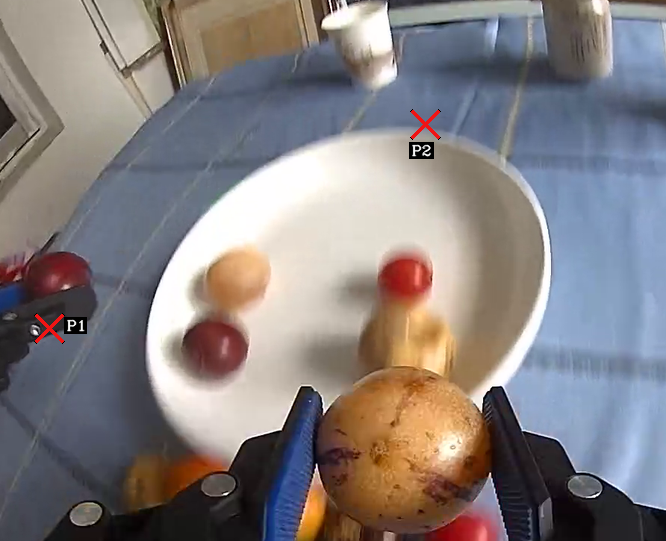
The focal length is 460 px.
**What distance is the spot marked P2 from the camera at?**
395mm.

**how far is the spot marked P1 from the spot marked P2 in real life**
339mm.

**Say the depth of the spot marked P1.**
190mm.

